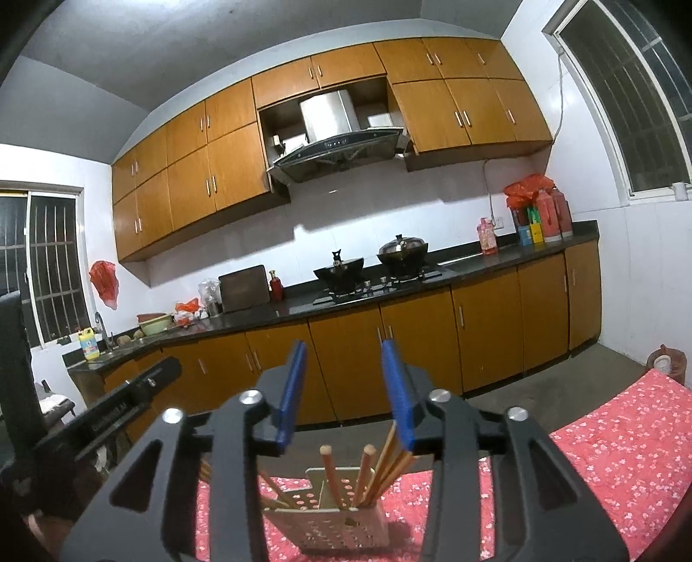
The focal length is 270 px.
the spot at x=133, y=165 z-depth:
1.60 meters
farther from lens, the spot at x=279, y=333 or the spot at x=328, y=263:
the spot at x=328, y=263
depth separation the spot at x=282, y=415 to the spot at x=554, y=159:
1.28 meters
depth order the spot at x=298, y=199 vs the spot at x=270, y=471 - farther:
the spot at x=298, y=199
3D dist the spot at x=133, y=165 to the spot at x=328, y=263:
1.97 meters
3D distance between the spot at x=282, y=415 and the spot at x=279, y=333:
1.38 meters
